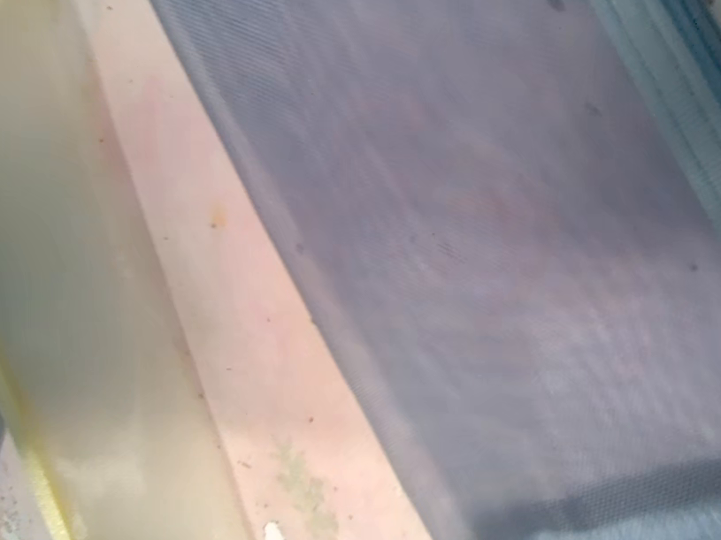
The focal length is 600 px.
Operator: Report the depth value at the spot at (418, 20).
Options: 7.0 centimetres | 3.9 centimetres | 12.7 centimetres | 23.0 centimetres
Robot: 12.7 centimetres
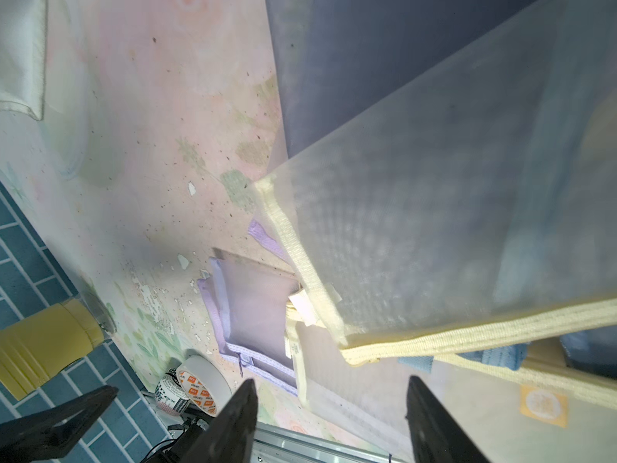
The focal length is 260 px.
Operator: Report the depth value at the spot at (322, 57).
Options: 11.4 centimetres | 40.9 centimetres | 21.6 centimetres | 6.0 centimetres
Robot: 11.4 centimetres
